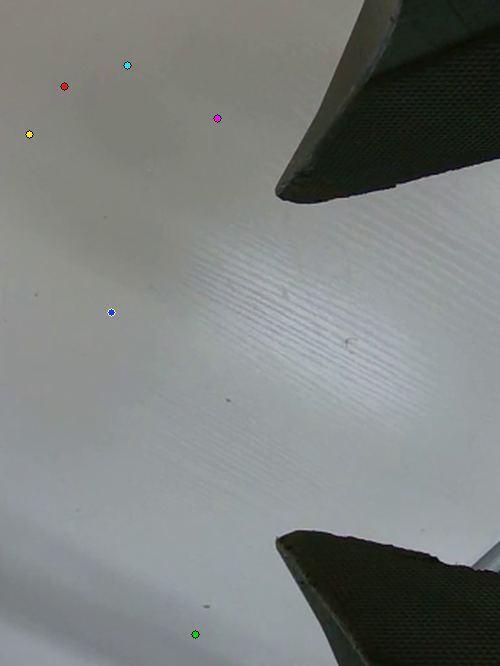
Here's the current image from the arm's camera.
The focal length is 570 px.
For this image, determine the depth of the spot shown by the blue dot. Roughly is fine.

About 34 cm

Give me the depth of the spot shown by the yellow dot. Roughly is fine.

About 31 cm

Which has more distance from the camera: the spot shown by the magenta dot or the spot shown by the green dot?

The spot shown by the green dot

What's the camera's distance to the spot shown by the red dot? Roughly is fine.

About 30 cm

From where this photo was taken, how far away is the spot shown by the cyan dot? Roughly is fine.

About 29 cm

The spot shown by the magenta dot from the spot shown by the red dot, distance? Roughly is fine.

About 8 cm

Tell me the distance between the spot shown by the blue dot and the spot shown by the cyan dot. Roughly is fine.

About 14 cm

